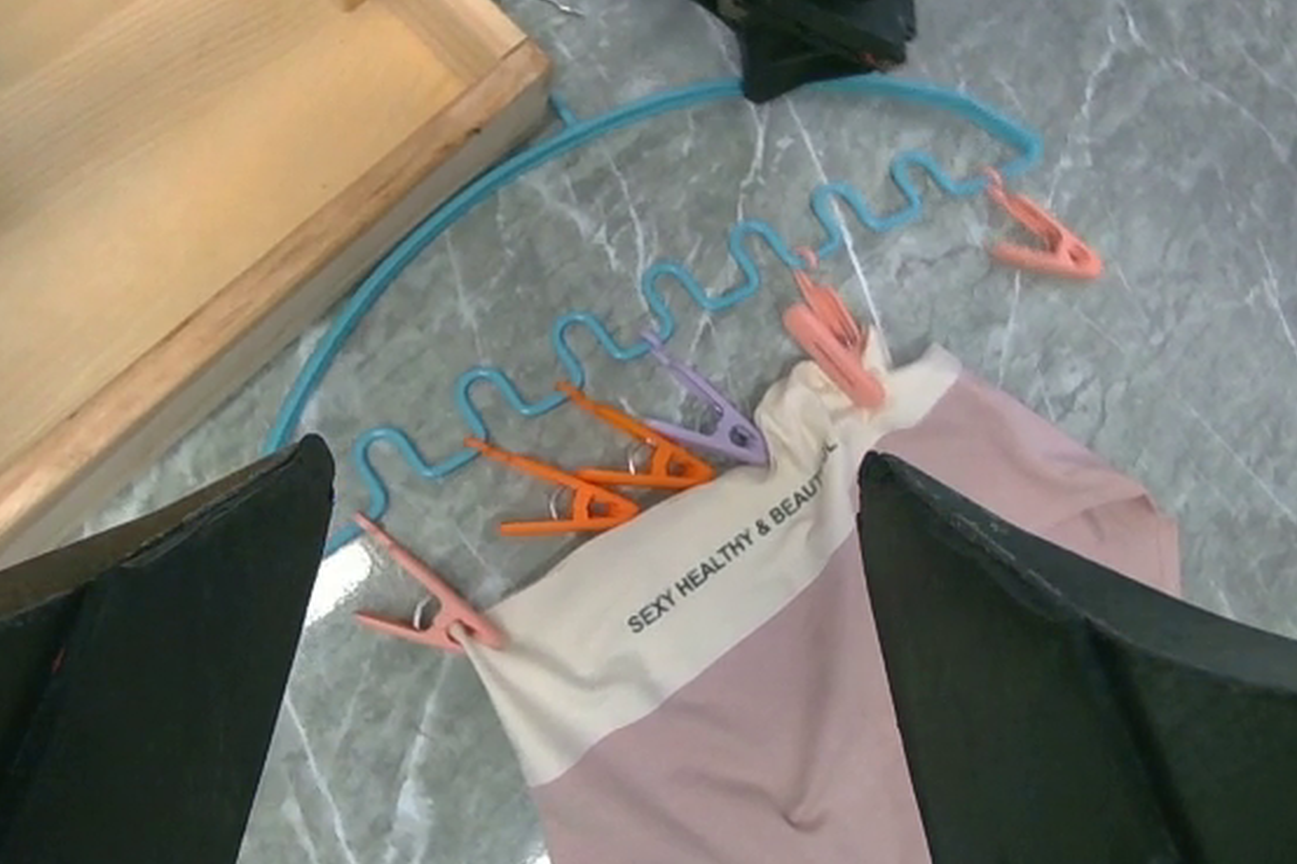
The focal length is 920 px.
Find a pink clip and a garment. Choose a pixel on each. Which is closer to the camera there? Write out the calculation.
Pink clip: pixel (815, 324), depth ≈ 42.3 cm
Garment: pixel (687, 682), depth ≈ 38.0 cm
Depths: 38.0 < 42.3
Closer: garment
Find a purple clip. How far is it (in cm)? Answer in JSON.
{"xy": [738, 436], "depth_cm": 40.6}
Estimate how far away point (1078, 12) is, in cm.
50.5
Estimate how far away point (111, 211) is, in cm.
37.6
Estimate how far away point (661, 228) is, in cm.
42.7
